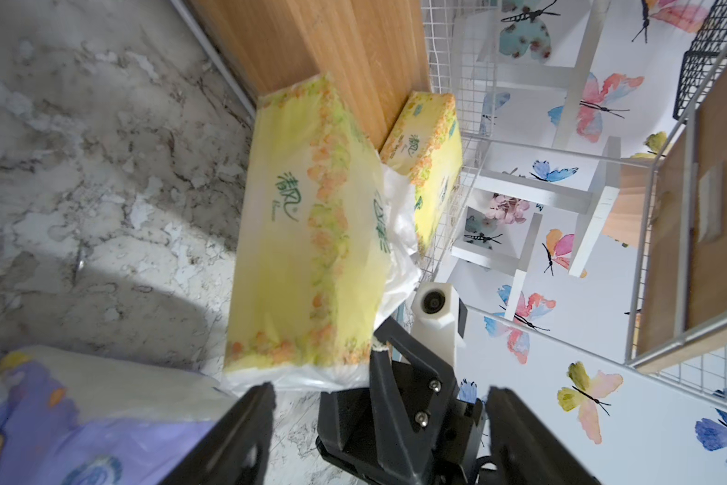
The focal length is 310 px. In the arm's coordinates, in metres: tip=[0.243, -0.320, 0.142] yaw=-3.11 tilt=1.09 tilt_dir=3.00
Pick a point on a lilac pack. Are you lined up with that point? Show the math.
Lilac pack: at (76, 433)
Spot straight below the gripper: (269, 339)
Error right in the picture ≈ -0.047 m
Error up in the picture ≈ 0.001 m
Picture right, in the arm's axes = (cos(yaw), sin(yaw)) = (cos(-3.11), sin(-3.11)) = (-1.000, -0.032)
Picture up, in the arm's axes = (-sin(yaw), cos(yaw)) = (0.032, -1.000)
Move = error right · picture right + error up · picture up = -0.047 · (-1.000, -0.032) + 0.001 · (0.032, -1.000) = (0.047, 0.001) m
Target = tip + move = (0.243, -0.320) + (0.047, 0.001) = (0.290, -0.319) m
Distance to move = √(0.047² + 0.001²) = 0.047 m
Lined up (within 0.02 m)? 0.047 ≥ 0.02, so no
